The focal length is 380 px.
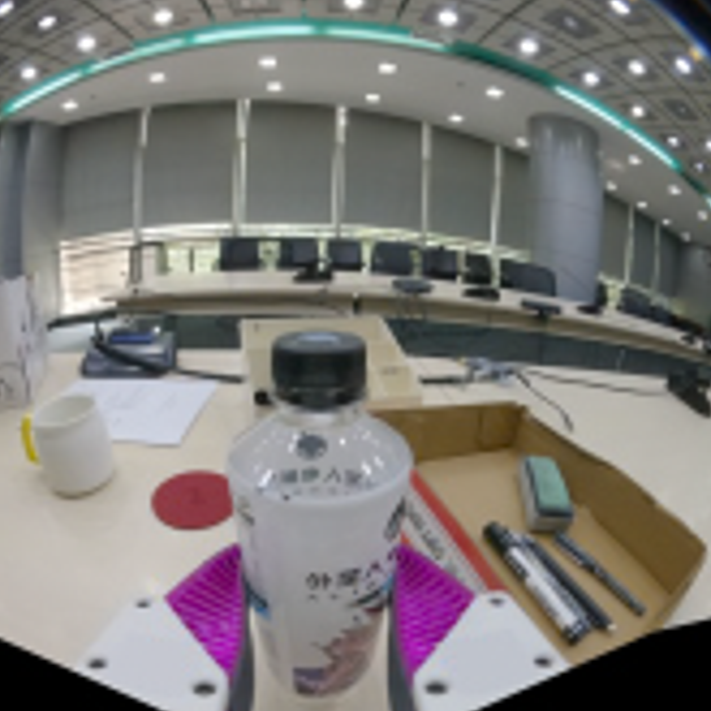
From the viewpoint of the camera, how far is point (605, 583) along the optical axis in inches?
9.15

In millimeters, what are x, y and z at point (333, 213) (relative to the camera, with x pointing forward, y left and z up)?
(5005, 266, 1997)

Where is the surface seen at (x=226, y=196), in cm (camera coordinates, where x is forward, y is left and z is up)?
(451.4, 166.1, 218.2)

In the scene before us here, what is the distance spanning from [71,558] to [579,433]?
694mm

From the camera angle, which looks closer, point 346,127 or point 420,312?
point 420,312

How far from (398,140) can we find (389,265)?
7.103 feet

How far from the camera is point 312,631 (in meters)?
0.097

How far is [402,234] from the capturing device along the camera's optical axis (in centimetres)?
536.7

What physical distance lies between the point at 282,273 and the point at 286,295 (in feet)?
2.464

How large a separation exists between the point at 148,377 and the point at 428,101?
490.4cm

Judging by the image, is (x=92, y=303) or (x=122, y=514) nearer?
(x=122, y=514)

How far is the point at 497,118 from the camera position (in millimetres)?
4027

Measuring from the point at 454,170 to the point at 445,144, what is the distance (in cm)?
44.3

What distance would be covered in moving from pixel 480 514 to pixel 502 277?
6.090 metres

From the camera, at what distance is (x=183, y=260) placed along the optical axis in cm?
453.0

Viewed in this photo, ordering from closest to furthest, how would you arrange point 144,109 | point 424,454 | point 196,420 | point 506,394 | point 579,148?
point 424,454
point 196,420
point 506,394
point 579,148
point 144,109

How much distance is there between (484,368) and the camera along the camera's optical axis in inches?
29.83

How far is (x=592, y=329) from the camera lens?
6.264 feet

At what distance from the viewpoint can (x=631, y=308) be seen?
9.977 feet

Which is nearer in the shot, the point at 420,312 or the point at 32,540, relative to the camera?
the point at 32,540

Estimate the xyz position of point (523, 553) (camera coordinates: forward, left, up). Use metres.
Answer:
(0.265, -0.149, -0.163)

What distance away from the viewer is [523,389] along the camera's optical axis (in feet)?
2.310

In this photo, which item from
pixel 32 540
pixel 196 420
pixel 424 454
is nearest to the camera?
pixel 32 540
